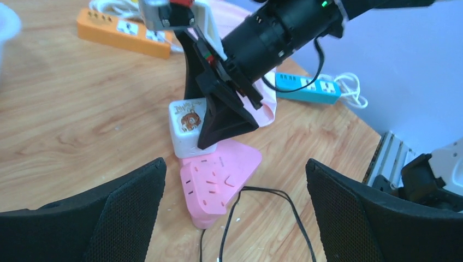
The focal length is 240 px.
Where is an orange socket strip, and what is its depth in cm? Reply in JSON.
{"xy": [108, 30], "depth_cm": 40.8}
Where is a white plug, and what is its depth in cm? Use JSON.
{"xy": [187, 110], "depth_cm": 29.1}
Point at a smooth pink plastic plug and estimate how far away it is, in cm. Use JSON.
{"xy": [216, 173], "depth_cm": 30.2}
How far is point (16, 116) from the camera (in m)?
0.295
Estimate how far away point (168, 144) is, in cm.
36.0
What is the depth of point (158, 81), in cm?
42.7
